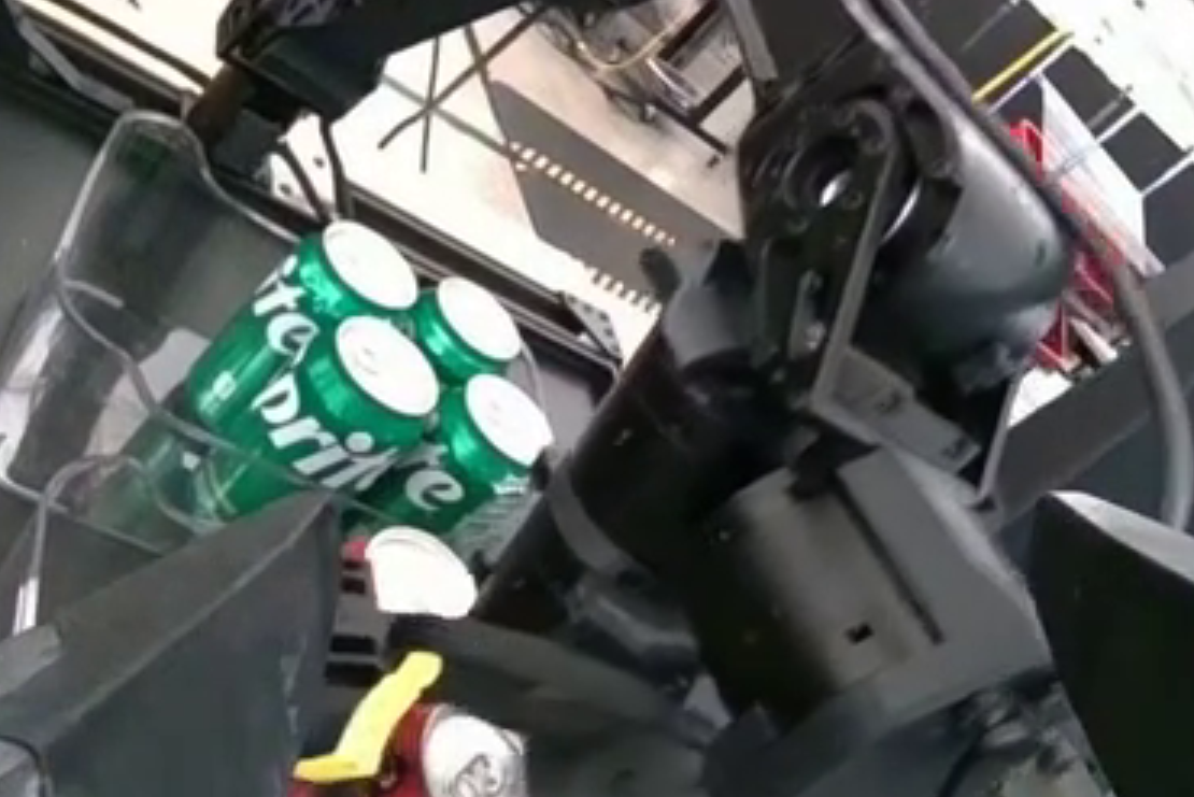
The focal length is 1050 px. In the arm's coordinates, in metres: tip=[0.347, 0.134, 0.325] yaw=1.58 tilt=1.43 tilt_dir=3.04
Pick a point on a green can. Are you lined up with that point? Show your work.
Green can: pixel (324, 430)
Going straight down, the gripper lands: below the image
Gap right in the image ≈ 0.022 m
Gap up in the image ≈ 0.280 m
Image right, in the arm's axes = (cos(yaw), sin(yaw)) = (cos(1.58), sin(1.58)) = (-0.009, 1.000)
Image up, in the arm's axes = (-sin(yaw), cos(yaw)) = (-1.000, -0.009)
Move = gap right * image right + gap up * image up = 0.022 * (-0.009, 1.000) + 0.280 * (-1.000, -0.009) = (-0.280, 0.019) m
Goal = tip + move = (0.347, 0.134) + (-0.280, 0.019) = (0.067, 0.153) m
Distance to move = sqrt((-0.280)^2 + 0.019^2) = 0.281 m
Lined up (within 0.02 m)? 0.281 >= 0.02, so no
